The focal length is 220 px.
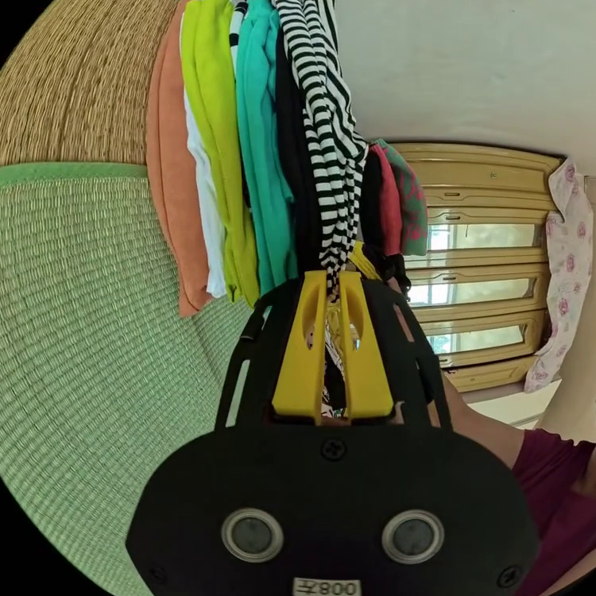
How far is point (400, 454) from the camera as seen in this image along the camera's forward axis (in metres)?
0.04

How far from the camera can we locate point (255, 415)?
0.06 meters

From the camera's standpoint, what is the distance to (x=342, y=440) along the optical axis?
5.1 cm

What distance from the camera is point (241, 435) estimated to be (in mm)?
55

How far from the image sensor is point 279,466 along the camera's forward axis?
4.8 centimetres

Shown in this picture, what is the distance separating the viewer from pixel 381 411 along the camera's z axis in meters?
0.06

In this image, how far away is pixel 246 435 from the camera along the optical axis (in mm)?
54
